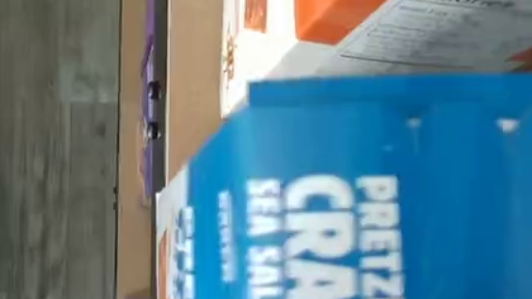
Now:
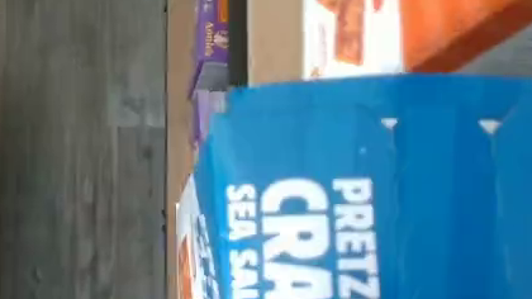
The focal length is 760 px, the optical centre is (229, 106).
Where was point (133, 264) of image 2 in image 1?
[84, 242]
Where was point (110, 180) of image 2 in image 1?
[62, 157]
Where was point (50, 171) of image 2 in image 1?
out of view
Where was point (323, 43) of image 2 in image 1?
[237, 11]
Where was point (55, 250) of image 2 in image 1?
[3, 227]
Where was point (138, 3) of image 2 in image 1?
out of view
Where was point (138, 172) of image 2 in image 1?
[91, 149]
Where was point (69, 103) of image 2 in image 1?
[19, 77]
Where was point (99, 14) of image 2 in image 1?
out of view
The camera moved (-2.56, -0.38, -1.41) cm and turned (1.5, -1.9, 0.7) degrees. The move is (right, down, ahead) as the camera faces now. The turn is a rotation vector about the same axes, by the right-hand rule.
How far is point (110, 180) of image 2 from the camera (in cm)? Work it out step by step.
Same point in image 1: (62, 157)
Lens distortion: small
Without the rotation = (62, 157) rotated by (-1.5, 1.9, -0.7) degrees = (89, 178)
Parallax in x = 89 − 110 = -21 px
Pixels from centre = 89 − 229 = -140 px
Depth = (focal length × move right − pixels from centre × move ahead) ÷ parallax = (760 × (-2.56) − (-140) × (-1.41)) ÷ (-21) = (-1945.6 − 197.4) ÷ (-21) = -2143 ÷ (-21) = 102.0 cm
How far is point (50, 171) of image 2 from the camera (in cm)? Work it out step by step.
Same point in image 1: out of view, so can't triangulate
Depth ≈ 102.3 cm
